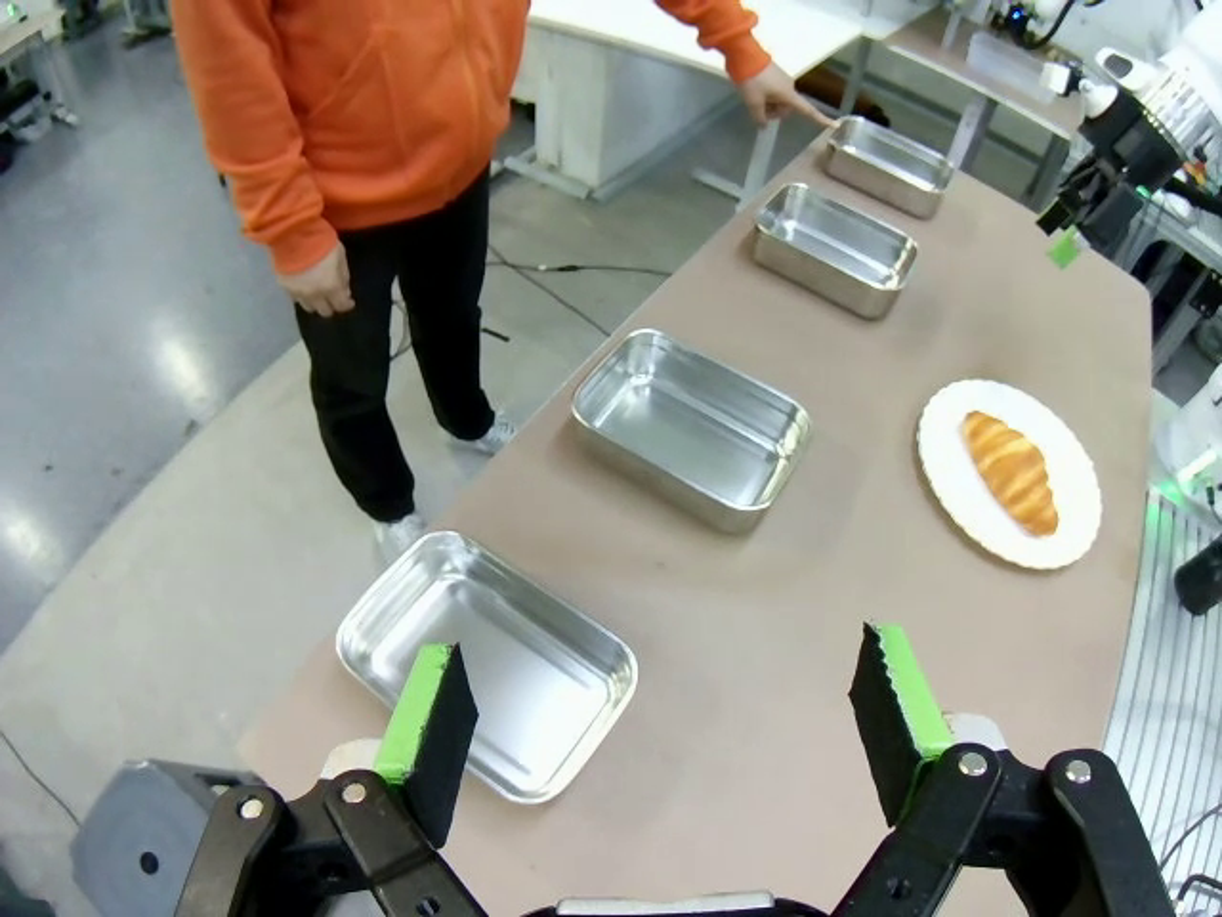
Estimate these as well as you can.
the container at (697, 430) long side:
18.6 centimeters
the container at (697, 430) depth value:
61.3 centimeters
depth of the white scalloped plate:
59.7 centimeters
